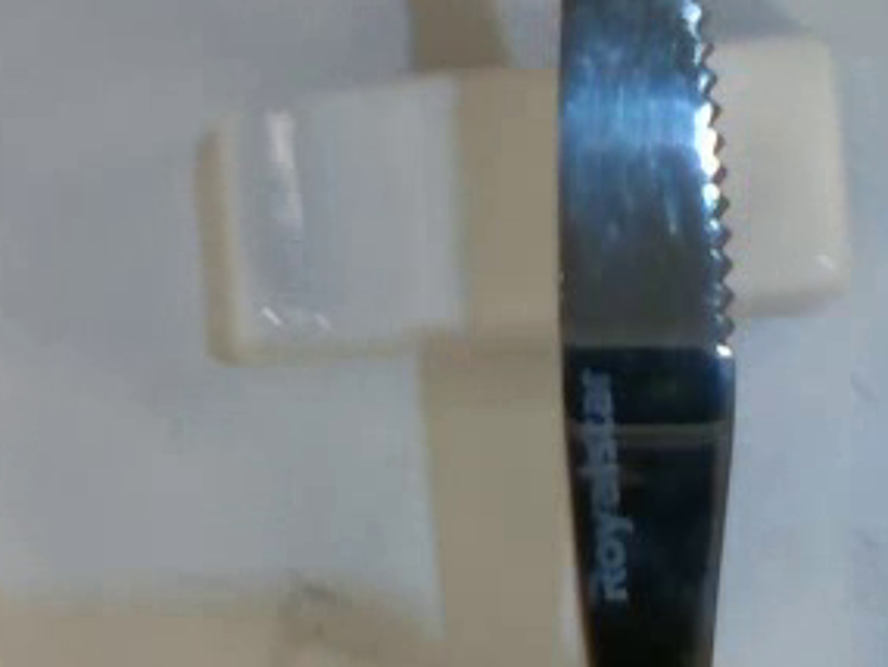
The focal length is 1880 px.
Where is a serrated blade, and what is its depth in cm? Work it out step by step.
Pixel: (646, 328)
Opposite edges: (563, 305), (728, 297)
Span in pixels = sqrt((728 - 563)**2 + (305 - 297)**2) = 165 px
Actual span ~ 1.4 cm
Distance = focal length * actual span / span in pixels = 1880 * 1.4 / 165 = 16.0 cm
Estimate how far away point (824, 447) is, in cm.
23.6
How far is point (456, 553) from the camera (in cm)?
24.1
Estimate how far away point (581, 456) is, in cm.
16.4
